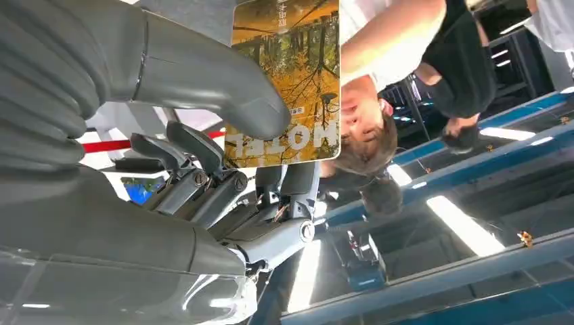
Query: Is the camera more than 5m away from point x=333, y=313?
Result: No.
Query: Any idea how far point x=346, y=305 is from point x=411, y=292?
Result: 0.53m.
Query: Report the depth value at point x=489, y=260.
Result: 2.13m.
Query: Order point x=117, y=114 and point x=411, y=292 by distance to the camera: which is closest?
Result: Point x=117, y=114.
